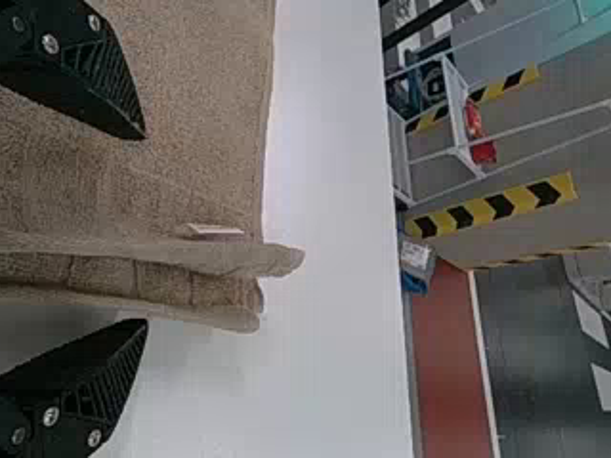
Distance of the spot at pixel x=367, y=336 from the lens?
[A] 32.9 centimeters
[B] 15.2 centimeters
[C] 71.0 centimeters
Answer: A
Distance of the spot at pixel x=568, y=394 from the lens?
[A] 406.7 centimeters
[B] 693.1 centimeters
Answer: A
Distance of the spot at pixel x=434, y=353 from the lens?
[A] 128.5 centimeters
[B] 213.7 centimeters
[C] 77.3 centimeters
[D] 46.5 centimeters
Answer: B
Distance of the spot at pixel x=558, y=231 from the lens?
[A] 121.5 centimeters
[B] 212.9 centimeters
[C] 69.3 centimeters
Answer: B
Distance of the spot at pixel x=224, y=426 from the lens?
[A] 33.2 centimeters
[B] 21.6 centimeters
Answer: B
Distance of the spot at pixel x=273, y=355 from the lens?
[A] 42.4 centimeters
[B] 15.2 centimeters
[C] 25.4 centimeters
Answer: C
